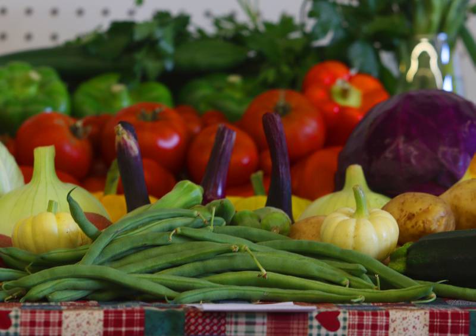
the green bell pepper at 115,95 size along longest axis (inches)	4
the red tomato at 151,134 overall length (inches)	3
the green bean at 320,285 longest dimension (inches)	5
